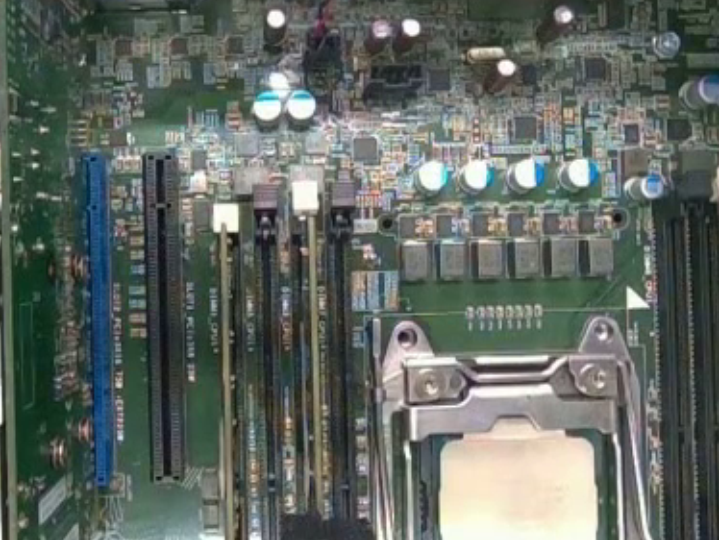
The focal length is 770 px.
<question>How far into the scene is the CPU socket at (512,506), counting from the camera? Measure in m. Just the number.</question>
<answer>0.215</answer>
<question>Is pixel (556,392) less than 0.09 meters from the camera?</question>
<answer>No.</answer>
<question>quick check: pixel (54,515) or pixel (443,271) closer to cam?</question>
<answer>pixel (54,515)</answer>
